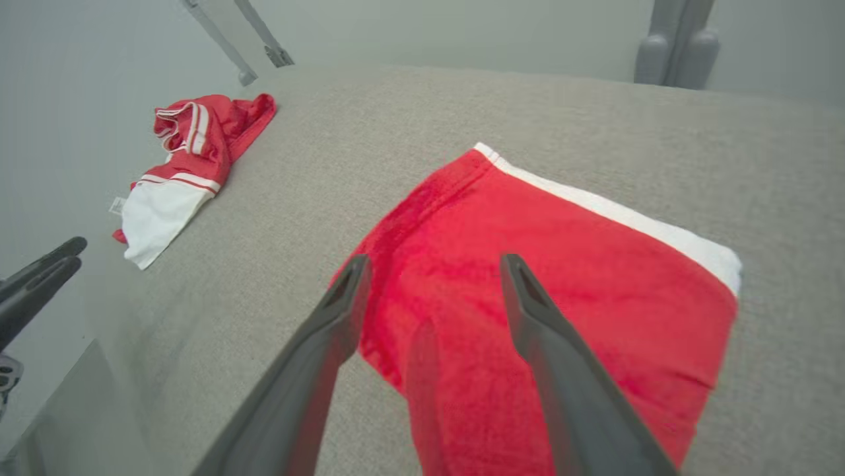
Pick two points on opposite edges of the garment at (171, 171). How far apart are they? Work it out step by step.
Actual size ≈ 21.4 cm
Opposite edges: (121, 241), (226, 97)
Size in the image = √((226 - 121)² + (241 - 97)²) = 178 px
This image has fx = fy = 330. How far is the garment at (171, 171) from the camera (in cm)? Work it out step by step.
Depth = focal length · actual size / size in the image = 330 · 21.4 / 178 = 39.7 cm
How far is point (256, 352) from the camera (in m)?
0.24
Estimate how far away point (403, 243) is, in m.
0.23
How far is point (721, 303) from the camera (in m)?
0.15
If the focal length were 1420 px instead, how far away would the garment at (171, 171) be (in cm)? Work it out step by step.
Depth = focal length · actual size / size in the image = 1420 · 21.4 / 178 = 170.7 cm
